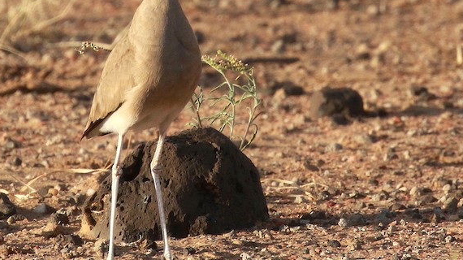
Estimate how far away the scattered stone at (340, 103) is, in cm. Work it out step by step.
Edges: (309, 104), (364, 104)
True span ~ 24.2 cm
Span in the image = 364 - 309 = 55 px
Focal length ~ 2620 px
Depth = focal length * true span / span in the image = 2620 * 24.2 / 55 = 1152.8 cm
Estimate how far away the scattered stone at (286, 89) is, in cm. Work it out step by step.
Edges: (265, 89), (304, 89)
True span ~ 18.3 cm
Span in the image = 304 - 265 = 39 px
Depth = focal length * true span / span in the image = 2620 * 18.3 / 39 = 1229.4 cm
